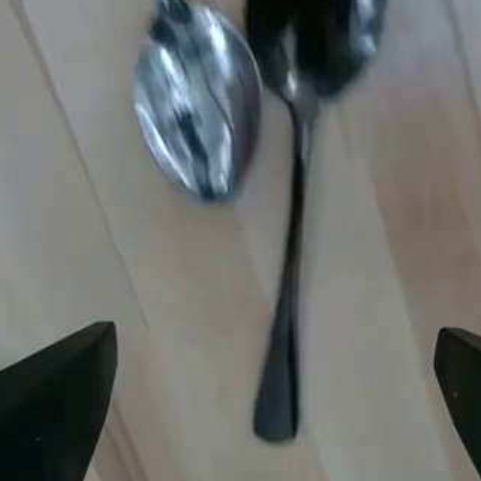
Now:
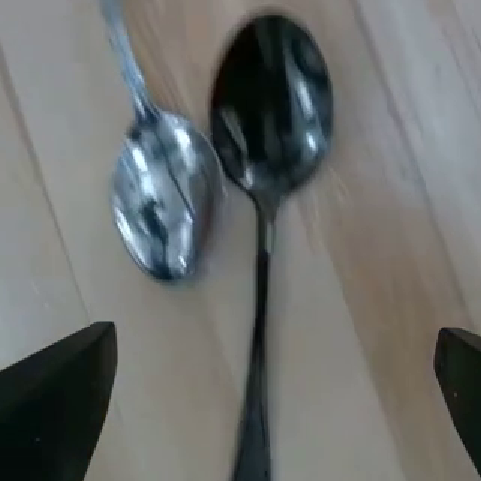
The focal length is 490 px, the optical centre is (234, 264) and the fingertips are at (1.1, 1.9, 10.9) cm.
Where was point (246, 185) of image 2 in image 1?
[286, 93]
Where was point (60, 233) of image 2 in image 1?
[77, 143]
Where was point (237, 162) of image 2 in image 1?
[283, 69]
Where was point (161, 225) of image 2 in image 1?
[200, 143]
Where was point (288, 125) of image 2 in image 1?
[345, 31]
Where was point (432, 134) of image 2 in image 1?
out of view
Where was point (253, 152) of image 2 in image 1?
[303, 59]
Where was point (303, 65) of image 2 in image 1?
out of view
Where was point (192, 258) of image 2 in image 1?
[233, 179]
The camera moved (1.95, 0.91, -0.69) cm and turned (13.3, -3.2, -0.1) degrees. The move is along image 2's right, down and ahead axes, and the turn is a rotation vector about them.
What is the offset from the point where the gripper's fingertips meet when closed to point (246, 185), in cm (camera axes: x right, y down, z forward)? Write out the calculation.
Match in image 1: (286, 93)
Lens distortion: small
Corrected for the turn = (286, 93) rotated by (-13.3, 3.2, 0.1) degrees = (311, 212)
Shift in x = 311 - 246 = 65 px
Pixels from centre = 311 - 234 = 77 px
Depth = (focal length * move right - pixels from centre * move ahead) / shift = (490 * 1.95 - 77 * (-0.69)) / 65 = (955.5 - (-53.13)) / 65 = 1008.63 / 65 = 15.5 cm
Right of the camera = (x - centre x) * depth / focal length = (246 - 234) * 15.5 / 490 = 0.4 cm
Down from the camera = (y - centre y) * depth / focal length = (185 - 264) * 15.5 / 490 = -2.5 cm
Offset = (right, down, depth) - fingertips = (0.4, -2.5, 15.5) - (1.1, 1.9, 10.9) = (-0.7, -4.4, 4.6) cm
Between the fingers? no
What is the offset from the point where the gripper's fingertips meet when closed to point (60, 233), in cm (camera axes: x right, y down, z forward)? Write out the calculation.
Match in image 1: (77, 143)
Lens distortion: small
Corrected for the turn = (77, 143) rotated by (-13.3, 3.2, 0.1) degrees = (111, 260)
Shift in x = 111 - 60 = 51 px
Pixels from centre = 111 - 234 = -123 px
Depth = (focal length * move right - pixels from centre * move ahead) / shift = (490 * 1.95 - (-123) * (-0.69)) / 51 = (955.5 - 84.87) / 51 = 870.63 / 51 = 17.1 cm
Right of the camera = (x - centre x) * depth / focal length = (60 - 234) * 17.1 / 490 = -6.1 cm
Down from the camera = (y - centre y) * depth / focal length = (233 - 264) * 17.1 / 490 = -1.1 cm
Offset = (right, down, depth) - fingertips = (-6.1, -1.1, 17.1) - (1.1, 1.9, 10.9) = (-7.2, -3.0, 6.2) cm
Between the fingers? no
